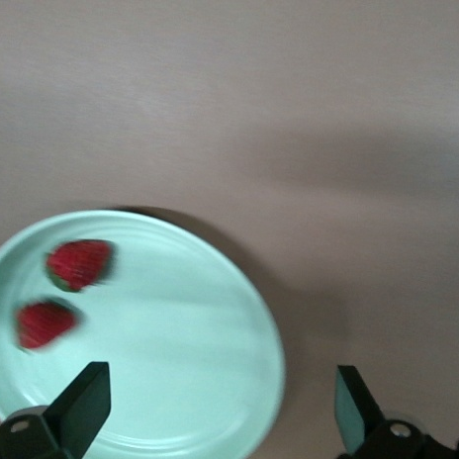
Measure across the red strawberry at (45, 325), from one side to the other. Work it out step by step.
True size: about 2.5 cm
Opposite edges: (34, 304), (52, 339)
Size in the image = sqrt((52 - 34)^2 + (339 - 304)^2) = 39 px
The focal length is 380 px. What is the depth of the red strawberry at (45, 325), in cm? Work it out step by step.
Depth = focal length * true size / size in the image = 380 * 2.5 / 39 = 24.4 cm
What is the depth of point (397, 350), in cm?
24.7
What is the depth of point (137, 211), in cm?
23.4
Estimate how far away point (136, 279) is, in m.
0.243
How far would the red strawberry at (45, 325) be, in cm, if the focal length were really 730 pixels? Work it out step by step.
Depth = focal length * true size / size in the image = 730 * 2.5 / 39 = 46.8 cm
